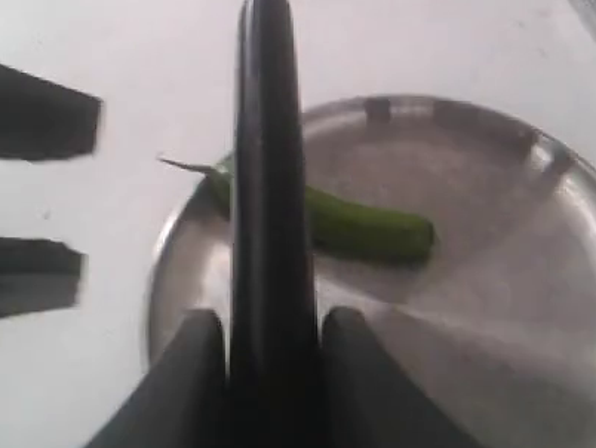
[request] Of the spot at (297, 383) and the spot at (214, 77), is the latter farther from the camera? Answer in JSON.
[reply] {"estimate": true}
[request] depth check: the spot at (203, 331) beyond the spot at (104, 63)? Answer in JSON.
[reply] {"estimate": false}
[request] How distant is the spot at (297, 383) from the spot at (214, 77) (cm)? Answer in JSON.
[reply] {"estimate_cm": 44.5}
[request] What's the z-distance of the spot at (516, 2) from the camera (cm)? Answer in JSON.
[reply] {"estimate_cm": 52.9}
